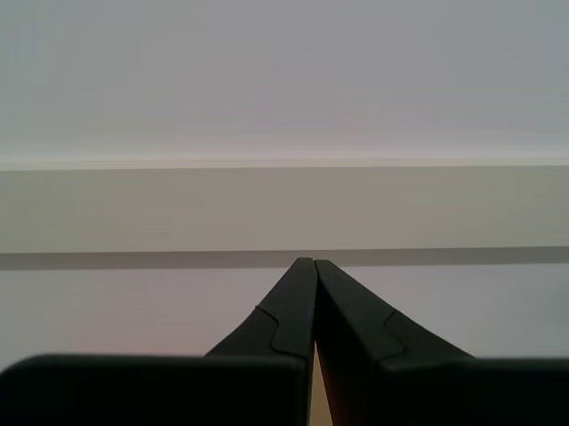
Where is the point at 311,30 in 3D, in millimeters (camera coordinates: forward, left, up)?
(384, -25, 176)

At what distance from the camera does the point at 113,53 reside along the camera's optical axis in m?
0.390

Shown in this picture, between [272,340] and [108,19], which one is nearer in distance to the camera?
[272,340]

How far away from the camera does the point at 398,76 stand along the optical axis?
0.405m

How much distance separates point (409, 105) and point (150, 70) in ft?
0.875

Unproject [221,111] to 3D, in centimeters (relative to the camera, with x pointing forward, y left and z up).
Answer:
(41.7, 6.5, 10.6)

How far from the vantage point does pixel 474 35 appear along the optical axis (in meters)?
0.390

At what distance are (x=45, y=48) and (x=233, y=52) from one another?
18.9 cm

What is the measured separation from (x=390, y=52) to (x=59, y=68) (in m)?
0.332

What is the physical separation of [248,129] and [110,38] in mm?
162

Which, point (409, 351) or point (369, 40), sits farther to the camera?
point (369, 40)

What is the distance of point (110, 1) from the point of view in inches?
14.53

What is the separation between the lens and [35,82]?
1.320 feet

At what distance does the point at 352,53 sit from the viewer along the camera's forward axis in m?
0.394

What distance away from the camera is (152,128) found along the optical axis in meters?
0.423

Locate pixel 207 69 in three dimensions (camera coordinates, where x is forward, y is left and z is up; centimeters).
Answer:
(39.8, 7.7, 14.4)

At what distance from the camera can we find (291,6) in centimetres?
37.5

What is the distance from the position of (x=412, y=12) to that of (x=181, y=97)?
0.787ft

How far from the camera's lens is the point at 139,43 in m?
0.386

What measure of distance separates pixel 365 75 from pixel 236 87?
0.131m

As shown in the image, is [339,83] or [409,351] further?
[339,83]
